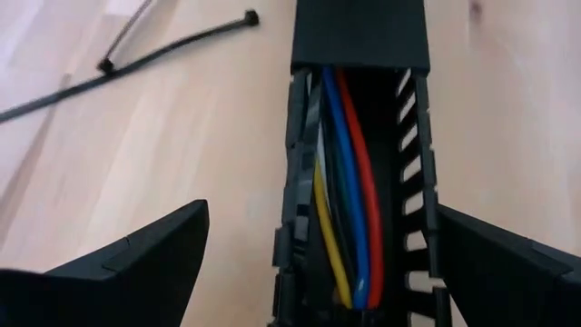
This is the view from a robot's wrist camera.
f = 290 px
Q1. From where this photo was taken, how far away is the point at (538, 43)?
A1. 0.167 m

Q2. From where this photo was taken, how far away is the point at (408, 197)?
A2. 0.117 m

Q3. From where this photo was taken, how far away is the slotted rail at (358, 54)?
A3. 0.109 m

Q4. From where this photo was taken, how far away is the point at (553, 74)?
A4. 0.160 m

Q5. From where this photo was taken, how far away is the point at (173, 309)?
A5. 0.080 m

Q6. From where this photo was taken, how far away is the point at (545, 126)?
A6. 0.150 m

